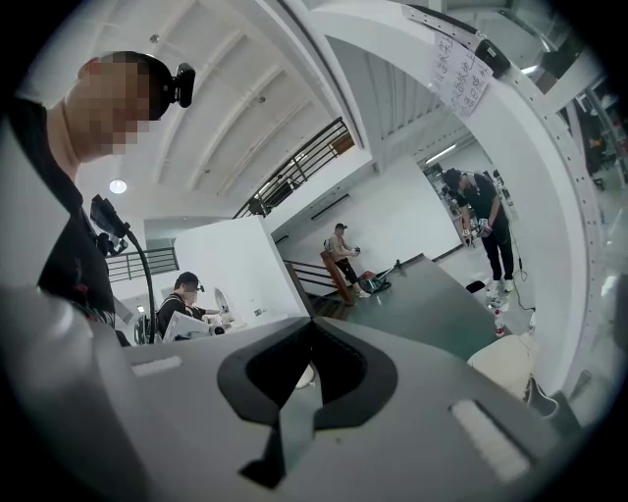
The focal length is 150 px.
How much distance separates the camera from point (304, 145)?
10.589 feet

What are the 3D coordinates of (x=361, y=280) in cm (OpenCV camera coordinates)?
(107.7, 80.4, 330.5)

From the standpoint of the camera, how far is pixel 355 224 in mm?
3949

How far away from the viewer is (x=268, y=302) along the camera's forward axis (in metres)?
1.880

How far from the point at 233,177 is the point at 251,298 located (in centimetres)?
580.7

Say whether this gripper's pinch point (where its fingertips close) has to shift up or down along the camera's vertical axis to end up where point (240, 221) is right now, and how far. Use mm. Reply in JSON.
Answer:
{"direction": "up", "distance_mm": 426}

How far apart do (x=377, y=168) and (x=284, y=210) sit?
2.608 metres

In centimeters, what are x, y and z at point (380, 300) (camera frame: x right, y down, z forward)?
(120.0, 100.2, 251.6)

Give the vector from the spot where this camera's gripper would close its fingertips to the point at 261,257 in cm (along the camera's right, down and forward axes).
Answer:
(-70.8, 9.3, 179.1)

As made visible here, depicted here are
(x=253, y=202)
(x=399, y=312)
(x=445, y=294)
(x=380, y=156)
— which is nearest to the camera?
(x=445, y=294)

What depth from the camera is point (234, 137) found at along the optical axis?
4.201 metres

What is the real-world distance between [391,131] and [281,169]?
275.0 centimetres

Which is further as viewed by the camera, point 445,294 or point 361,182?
point 361,182

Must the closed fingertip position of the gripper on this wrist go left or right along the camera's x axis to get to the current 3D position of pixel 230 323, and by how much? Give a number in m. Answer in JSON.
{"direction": "left", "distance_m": 1.601}

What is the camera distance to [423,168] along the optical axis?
3952 millimetres

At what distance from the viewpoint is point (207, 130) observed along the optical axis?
3.496 meters

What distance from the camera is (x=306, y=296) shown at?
6.323 feet

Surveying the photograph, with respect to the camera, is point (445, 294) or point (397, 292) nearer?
point (445, 294)

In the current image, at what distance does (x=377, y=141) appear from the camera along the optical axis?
6.908ft

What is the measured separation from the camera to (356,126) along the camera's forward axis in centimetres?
193.5

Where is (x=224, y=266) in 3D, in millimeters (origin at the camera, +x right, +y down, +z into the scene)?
(-1517, 331, 2230)

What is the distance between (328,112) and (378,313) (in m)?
6.050

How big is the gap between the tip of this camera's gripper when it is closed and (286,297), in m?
1.810

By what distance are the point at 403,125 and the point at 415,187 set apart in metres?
1.671

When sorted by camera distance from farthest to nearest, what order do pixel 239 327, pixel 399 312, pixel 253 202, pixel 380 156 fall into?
1. pixel 253 202
2. pixel 380 156
3. pixel 239 327
4. pixel 399 312

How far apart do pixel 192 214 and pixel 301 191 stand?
4803mm

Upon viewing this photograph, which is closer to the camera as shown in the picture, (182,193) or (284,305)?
(284,305)
